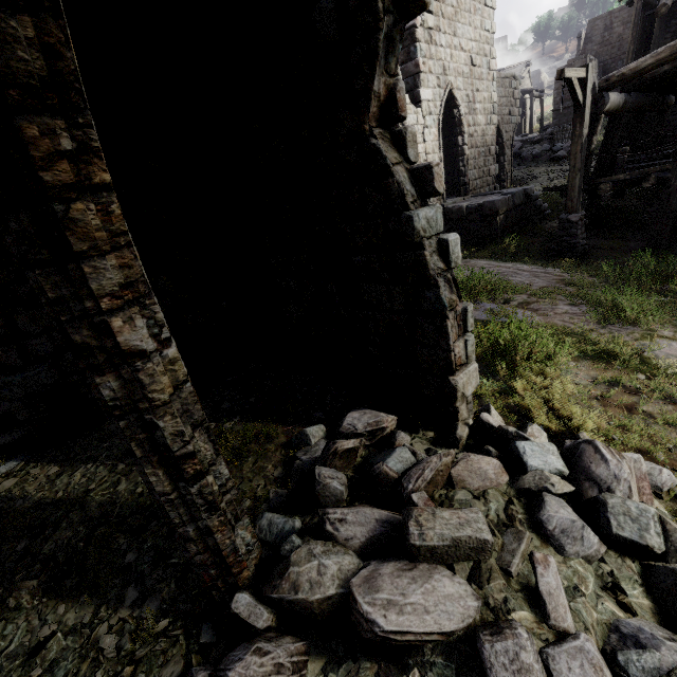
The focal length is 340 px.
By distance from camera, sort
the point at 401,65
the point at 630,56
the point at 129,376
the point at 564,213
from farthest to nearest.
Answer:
the point at 630,56
the point at 401,65
the point at 564,213
the point at 129,376

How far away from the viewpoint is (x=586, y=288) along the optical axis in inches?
311

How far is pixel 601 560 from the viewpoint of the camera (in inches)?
107

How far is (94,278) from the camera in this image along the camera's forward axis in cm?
186

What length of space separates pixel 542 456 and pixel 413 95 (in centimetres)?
1283

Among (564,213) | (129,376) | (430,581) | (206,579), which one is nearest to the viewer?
(129,376)

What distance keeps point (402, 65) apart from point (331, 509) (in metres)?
14.1

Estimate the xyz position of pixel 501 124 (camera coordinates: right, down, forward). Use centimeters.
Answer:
(883, -1158, 1830)

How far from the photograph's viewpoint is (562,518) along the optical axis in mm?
2793

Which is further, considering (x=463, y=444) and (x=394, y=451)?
(x=463, y=444)

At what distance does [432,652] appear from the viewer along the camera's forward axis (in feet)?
7.50

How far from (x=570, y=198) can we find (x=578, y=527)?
1013cm

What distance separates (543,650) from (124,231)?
3727 mm

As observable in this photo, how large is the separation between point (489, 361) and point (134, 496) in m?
5.72

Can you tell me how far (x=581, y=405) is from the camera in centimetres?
474

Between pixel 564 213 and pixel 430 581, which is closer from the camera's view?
pixel 430 581

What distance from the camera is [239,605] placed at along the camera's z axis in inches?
107

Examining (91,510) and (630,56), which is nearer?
(91,510)

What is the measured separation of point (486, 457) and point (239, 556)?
8.14ft

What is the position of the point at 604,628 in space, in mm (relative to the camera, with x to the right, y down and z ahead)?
(1845, 2014, 2348)

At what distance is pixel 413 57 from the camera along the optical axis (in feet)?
37.2

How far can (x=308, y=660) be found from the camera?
8.32ft

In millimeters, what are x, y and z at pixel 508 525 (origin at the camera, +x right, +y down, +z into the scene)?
(1452, 1597, 2895)
